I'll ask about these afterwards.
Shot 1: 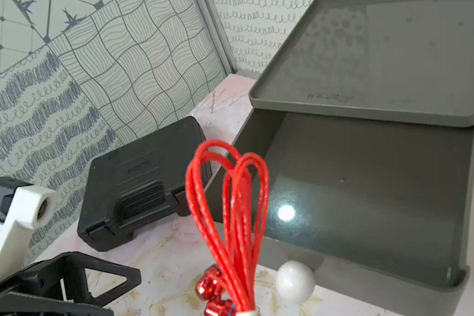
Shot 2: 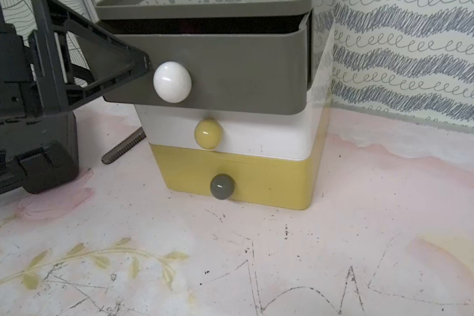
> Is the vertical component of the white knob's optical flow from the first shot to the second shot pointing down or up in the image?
up
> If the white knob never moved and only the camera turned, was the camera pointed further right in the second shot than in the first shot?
yes
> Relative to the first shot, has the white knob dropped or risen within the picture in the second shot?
risen
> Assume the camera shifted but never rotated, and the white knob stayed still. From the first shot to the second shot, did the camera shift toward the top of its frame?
no
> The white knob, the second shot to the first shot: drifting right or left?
right
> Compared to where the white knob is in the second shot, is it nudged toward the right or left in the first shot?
right
